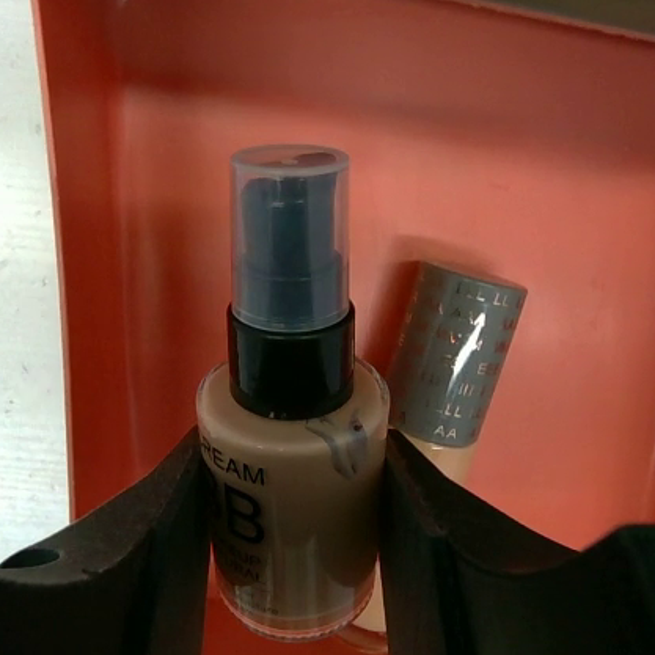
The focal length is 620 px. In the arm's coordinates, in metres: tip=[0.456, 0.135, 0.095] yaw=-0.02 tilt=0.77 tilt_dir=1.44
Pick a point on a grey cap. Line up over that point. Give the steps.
Grey cap: pixel (461, 319)
Going straight down, the gripper lands at: (291, 443)
Offset right in the image ≈ 0.046 m
Offset up in the image ≈ 0.029 m
Image right, in the arm's axes = (cos(yaw), sin(yaw)) = (cos(-0.02), sin(-0.02)) = (1.000, -0.020)
Image up, in the arm's axes = (-sin(yaw), cos(yaw)) = (0.020, 1.000)
Move = offset right * image right + offset up * image up = 0.046 * (1.000, -0.020) + 0.029 * (0.020, 1.000) = (0.047, 0.028) m
New position = tip + move = (0.456, 0.135) + (0.047, 0.028) = (0.503, 0.163) m
Distance to move = sqrt(0.047^2 + 0.028^2) = 0.055 m
Lined up to begin with (within 0.02 m)? 0.055 >= 0.02, so no
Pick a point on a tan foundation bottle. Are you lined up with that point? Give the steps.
Tan foundation bottle: pixel (294, 412)
Going straight down, the gripper lands at: (291, 443)
Offset right in the image ≈ -0.003 m
Offset up in the image ≈ 0.015 m
Image right, in the arm's axes = (cos(yaw), sin(yaw)) = (cos(-0.02), sin(-0.02)) = (1.000, -0.020)
Image up, in the arm's axes = (-sin(yaw), cos(yaw)) = (0.020, 1.000)
Move = offset right * image right + offset up * image up = -0.003 * (1.000, -0.020) + 0.015 * (0.020, 1.000) = (-0.003, 0.015) m
New position = tip + move = (0.456, 0.135) + (-0.003, 0.015) = (0.453, 0.150) m
Distance to move = sqrt((-0.003)^2 + 0.015^2) = 0.015 m
Lined up (within 0.02 m)? 0.015 < 0.02, so yes
